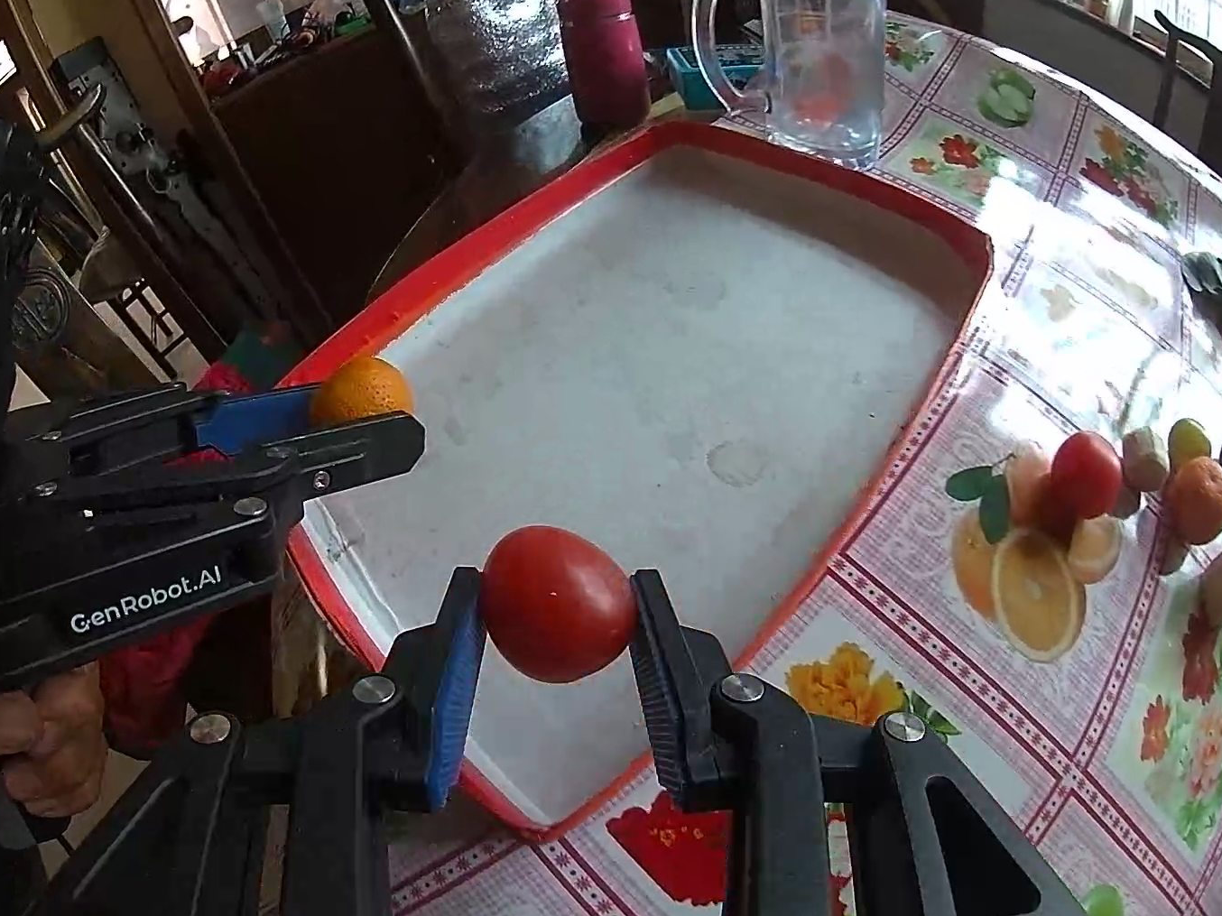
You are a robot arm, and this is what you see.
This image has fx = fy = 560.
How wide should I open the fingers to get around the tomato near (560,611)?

approx. 34 mm

